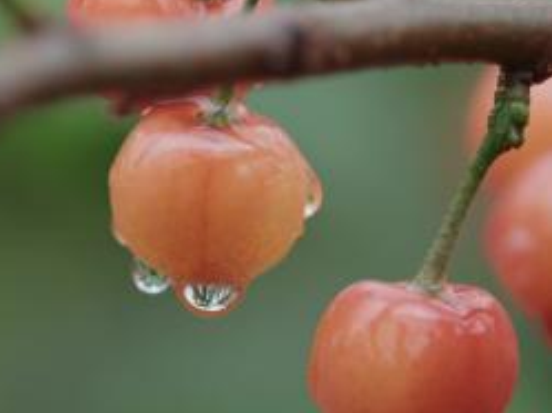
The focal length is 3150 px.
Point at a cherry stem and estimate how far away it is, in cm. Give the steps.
Pixel: (477, 169)
Endpoints: (424, 289), (526, 74)
Size in the image = √((526 − 424)² + (289 − 74)²) = 238 px
True size ≈ 1.6 cm
Depth = focal length × true size / size in the image = 3150 × 1.6 / 238 = 21.2 cm
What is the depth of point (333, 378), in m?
0.220
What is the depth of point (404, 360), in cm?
21.7
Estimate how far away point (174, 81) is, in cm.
17.7
